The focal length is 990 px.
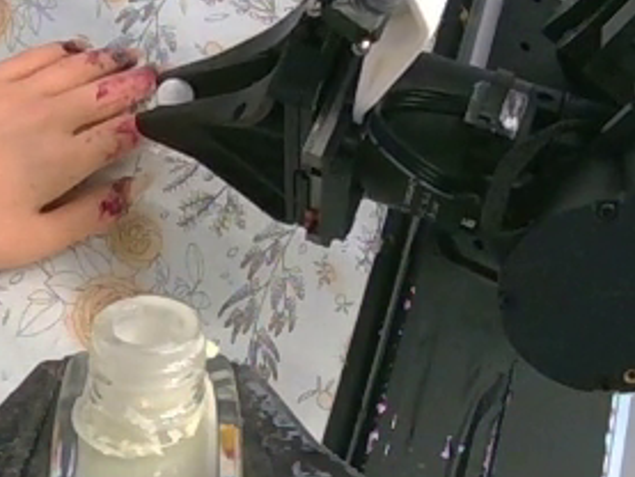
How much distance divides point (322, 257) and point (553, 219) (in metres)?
0.23

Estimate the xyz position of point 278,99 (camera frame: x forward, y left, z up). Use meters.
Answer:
(0.325, 0.014, 0.045)

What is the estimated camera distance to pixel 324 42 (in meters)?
0.33

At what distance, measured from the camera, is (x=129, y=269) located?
0.45 m

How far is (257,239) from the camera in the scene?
0.48 m

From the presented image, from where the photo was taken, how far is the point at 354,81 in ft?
1.07

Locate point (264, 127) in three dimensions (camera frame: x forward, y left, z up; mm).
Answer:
(356, 20, 40)

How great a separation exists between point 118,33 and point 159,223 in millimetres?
108

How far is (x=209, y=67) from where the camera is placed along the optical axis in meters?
0.40

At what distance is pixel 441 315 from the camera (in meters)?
0.50

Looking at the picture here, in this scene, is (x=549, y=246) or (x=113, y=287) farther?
(x=113, y=287)

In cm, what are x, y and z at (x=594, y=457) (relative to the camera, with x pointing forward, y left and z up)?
(50.6, -13.3, -10.7)

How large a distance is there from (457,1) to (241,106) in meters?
0.28

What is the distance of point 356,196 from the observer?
371 millimetres

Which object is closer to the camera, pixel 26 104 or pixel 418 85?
pixel 418 85

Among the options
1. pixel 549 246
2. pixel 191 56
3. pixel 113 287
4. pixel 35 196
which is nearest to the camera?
pixel 549 246

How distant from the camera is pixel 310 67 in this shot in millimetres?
323

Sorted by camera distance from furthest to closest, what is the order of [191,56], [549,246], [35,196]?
[191,56]
[35,196]
[549,246]

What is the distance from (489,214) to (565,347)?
0.07 m

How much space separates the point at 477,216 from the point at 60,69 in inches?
8.02

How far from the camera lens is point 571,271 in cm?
27.7

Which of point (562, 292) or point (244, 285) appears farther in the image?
point (244, 285)
